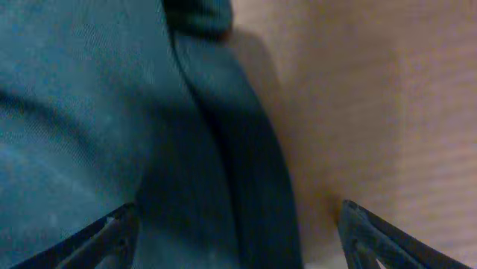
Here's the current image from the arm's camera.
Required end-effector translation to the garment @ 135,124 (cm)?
left by 3.8 centimeters, then up by 3.7 centimeters, then forward by 1.1 centimeters
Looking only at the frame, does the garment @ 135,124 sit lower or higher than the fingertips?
higher
